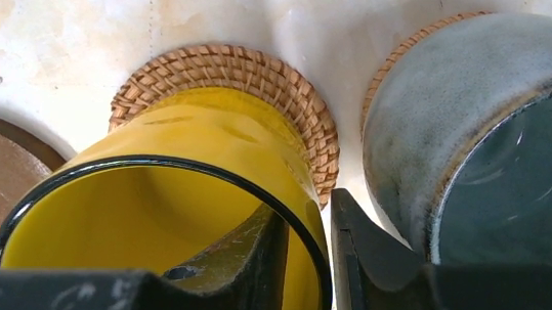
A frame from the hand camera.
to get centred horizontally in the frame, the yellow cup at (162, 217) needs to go right.
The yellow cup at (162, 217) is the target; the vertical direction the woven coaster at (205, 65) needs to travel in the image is down.
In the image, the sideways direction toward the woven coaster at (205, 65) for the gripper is left.
